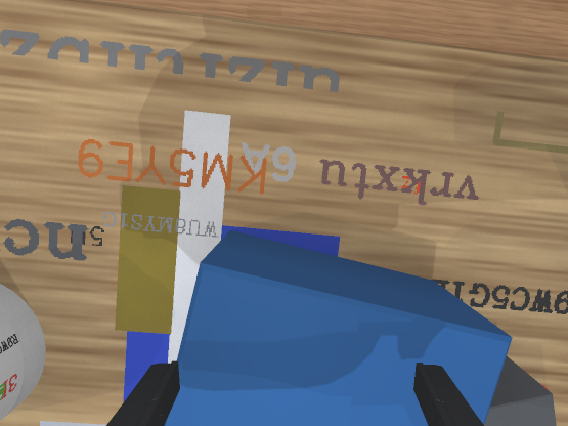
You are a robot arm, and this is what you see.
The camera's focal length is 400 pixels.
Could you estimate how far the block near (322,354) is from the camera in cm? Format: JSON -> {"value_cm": 11.5}
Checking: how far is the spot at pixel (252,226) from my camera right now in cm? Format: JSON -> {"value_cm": 17.8}
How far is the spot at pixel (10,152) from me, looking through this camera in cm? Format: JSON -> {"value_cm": 17.5}
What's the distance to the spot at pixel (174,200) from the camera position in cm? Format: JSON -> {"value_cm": 17.7}
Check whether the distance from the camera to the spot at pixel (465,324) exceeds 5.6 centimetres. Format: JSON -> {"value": true}
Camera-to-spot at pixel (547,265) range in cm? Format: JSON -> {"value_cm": 18.0}
